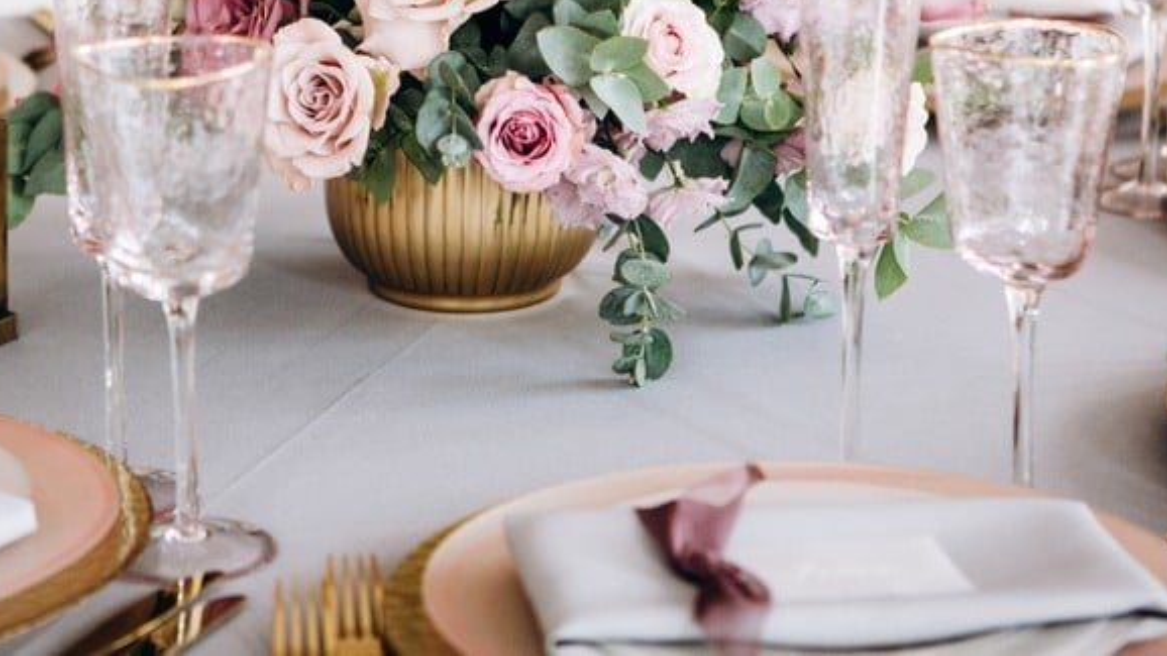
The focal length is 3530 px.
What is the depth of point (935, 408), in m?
1.69
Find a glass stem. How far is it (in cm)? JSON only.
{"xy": [184, 416], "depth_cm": 150.8}
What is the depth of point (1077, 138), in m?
1.48
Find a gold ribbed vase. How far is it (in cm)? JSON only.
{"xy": [455, 241], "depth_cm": 180.8}
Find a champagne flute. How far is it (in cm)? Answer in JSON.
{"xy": [85, 15], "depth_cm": 159.8}
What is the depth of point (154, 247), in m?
1.48
